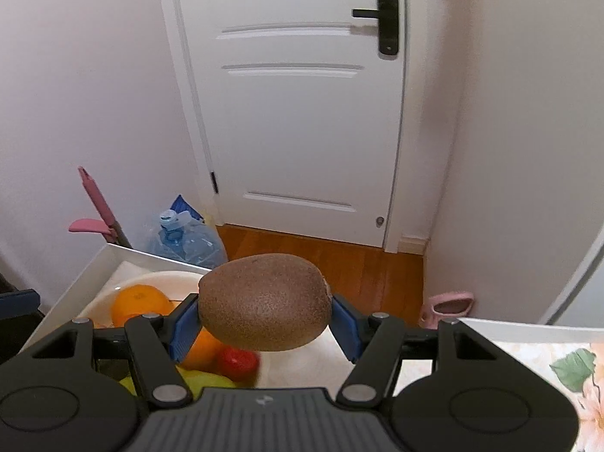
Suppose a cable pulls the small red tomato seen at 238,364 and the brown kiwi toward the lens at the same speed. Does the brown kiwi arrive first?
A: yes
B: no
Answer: A
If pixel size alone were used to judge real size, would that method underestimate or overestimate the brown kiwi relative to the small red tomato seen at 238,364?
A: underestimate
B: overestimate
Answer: B
